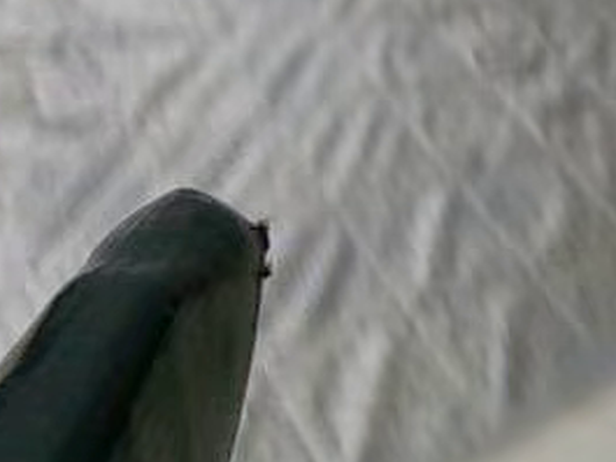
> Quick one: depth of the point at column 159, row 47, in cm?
Maybe 73.1 cm.
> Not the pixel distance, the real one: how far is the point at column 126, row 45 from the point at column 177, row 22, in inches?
Estimated: 1.9 in.
